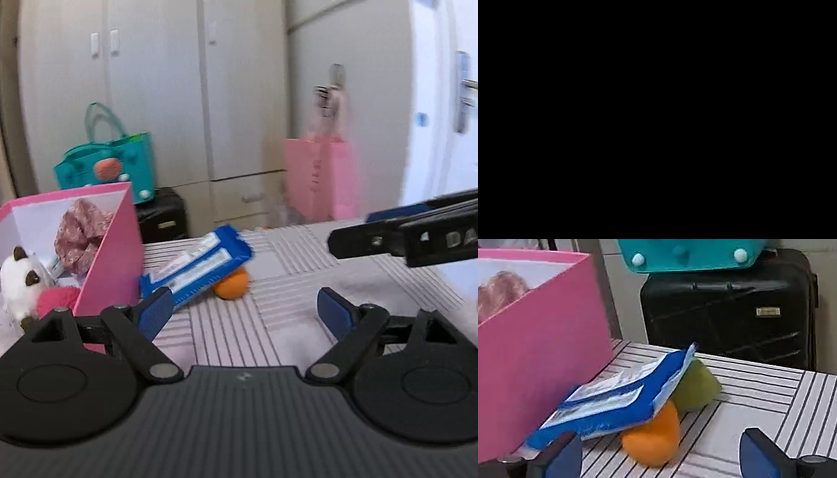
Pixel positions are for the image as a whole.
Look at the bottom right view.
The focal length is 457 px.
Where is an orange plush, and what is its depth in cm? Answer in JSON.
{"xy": [654, 440], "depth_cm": 29.8}
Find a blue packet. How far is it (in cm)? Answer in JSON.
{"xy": [624, 397], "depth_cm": 30.9}
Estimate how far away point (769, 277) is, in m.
0.88
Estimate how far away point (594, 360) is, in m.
0.43
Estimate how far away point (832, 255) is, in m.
0.99
